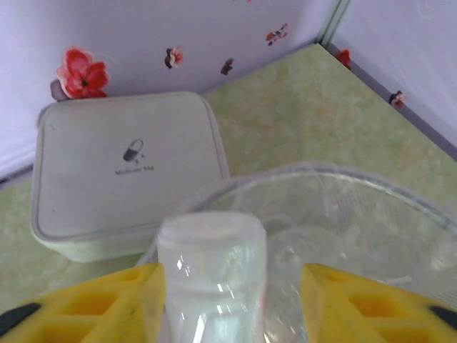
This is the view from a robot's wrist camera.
Operator: Does the flat white soft case seen at (121, 164) fit in 200 mm of space side to side? Write 1 for yes and 0 for no.
Robot: 0
